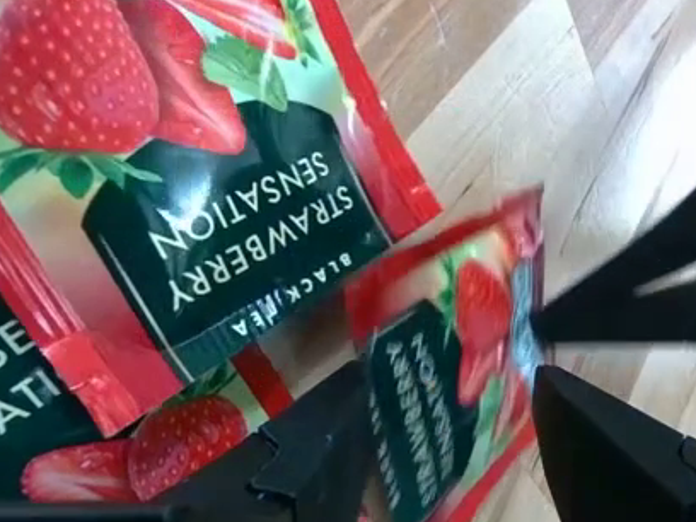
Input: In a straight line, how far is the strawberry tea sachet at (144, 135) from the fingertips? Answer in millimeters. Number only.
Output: 71
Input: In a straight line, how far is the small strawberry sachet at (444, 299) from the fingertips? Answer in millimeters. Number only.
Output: 20
